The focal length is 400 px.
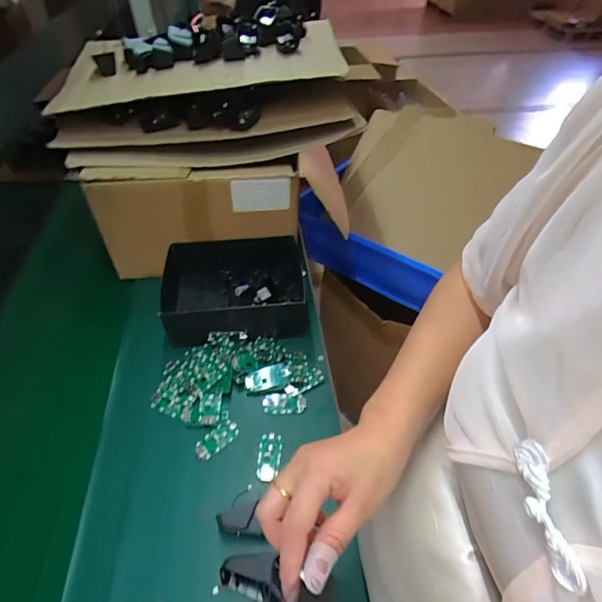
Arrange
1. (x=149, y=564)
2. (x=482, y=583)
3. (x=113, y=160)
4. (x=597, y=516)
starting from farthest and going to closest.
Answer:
(x=113, y=160) → (x=149, y=564) → (x=482, y=583) → (x=597, y=516)

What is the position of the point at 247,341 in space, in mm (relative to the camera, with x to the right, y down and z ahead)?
(-93, 69, 697)

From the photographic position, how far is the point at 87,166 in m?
0.692

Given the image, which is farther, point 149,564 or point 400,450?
point 149,564

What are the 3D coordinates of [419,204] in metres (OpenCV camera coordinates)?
(0.368, -0.299, 1.253)

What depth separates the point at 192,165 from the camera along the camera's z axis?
734 millimetres

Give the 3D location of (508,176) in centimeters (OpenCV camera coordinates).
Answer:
(67.1, -40.4, 130.9)

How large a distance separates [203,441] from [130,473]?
0.100m

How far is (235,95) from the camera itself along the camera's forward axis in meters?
0.719

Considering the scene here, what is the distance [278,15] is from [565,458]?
1028 mm

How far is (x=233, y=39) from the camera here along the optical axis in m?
0.792

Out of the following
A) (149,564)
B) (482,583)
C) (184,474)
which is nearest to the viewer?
(482,583)

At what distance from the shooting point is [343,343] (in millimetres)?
1072

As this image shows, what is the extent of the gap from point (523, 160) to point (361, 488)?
1333 mm

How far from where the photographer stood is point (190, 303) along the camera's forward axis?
74.6cm

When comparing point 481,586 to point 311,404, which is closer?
point 481,586

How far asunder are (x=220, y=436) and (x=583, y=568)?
18.76 inches

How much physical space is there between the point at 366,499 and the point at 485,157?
49.20 inches

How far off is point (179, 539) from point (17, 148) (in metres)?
1.273

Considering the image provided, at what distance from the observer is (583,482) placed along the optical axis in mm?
186

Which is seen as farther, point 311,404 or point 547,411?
point 311,404

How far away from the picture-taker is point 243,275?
80.4 centimetres

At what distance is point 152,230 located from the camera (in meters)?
0.729
